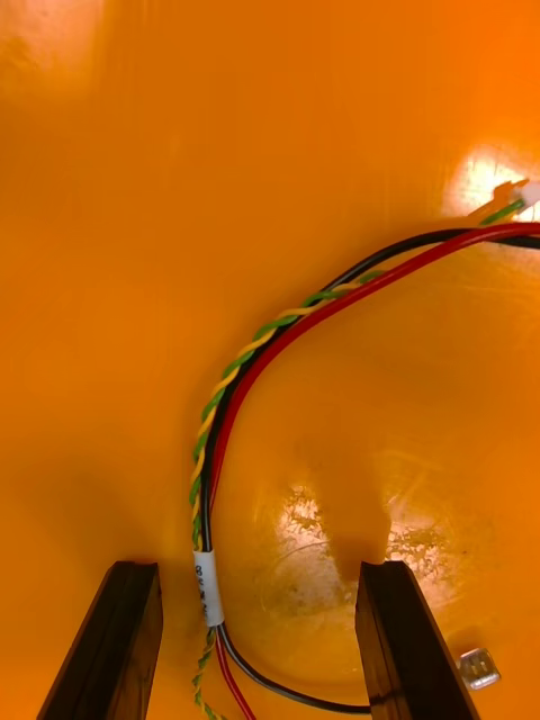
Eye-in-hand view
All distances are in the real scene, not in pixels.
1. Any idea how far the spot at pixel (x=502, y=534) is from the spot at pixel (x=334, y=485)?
About 4.5 centimetres
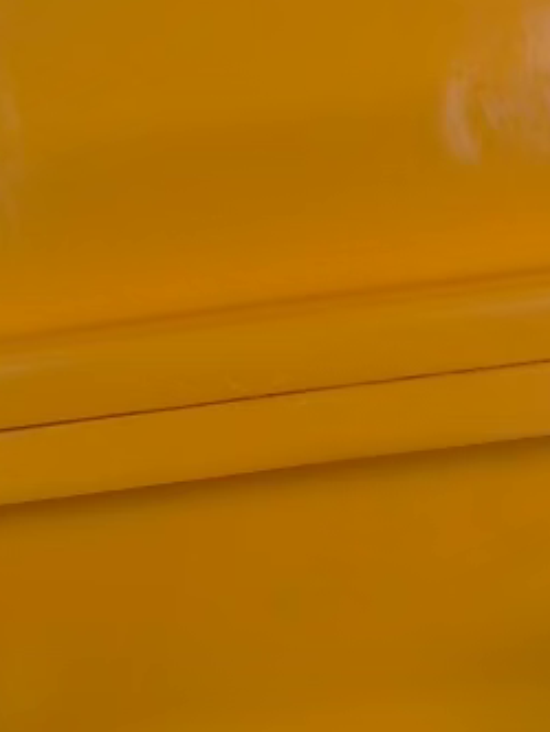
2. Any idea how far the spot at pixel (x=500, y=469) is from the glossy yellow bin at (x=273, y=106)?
About 11.7 centimetres
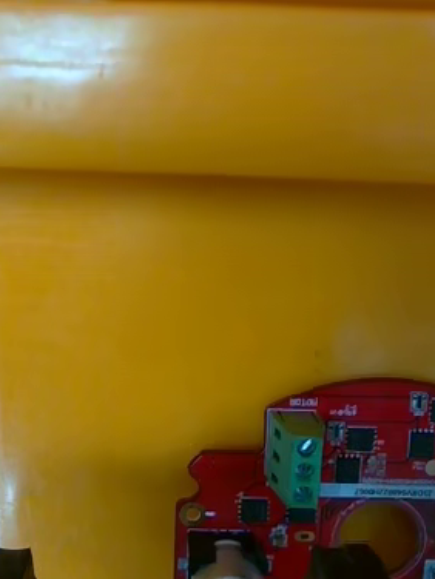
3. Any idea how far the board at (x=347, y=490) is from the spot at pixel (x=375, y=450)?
About 1.1 centimetres
